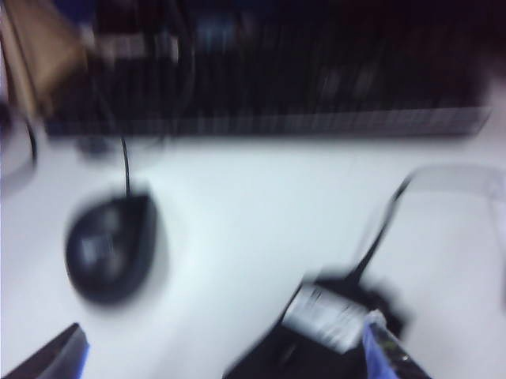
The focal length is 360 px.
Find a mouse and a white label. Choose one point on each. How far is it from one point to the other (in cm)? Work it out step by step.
Mouse: at (109, 252), depth ≈ 25.0 cm
White label: at (324, 316), depth ≈ 18.6 cm
Gap in the image plane ≈ 13.9 cm
Depth gap = 25.0 - 18.6 = 6.4 cm
Distance = √(gap in the image plane² + depth gap²) = √(13.9² + 6.4²) = 15.3 cm
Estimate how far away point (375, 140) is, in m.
0.345
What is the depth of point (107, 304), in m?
0.248
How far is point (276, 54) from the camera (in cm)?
40.1
